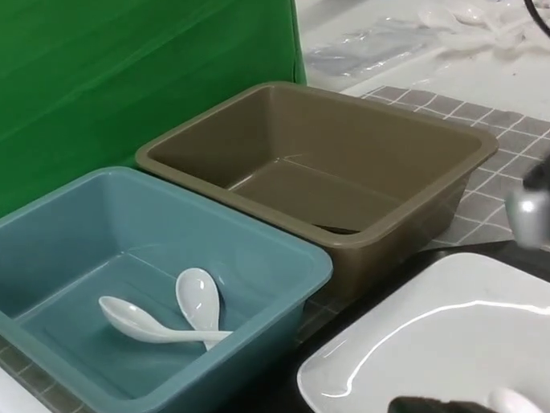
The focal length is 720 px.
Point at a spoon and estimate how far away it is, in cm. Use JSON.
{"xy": [197, 295], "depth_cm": 66.2}
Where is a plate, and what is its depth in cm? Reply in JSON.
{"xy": [478, 329], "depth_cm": 58.7}
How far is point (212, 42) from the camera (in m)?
0.791
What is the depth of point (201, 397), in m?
0.528
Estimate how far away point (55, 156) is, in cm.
71.5
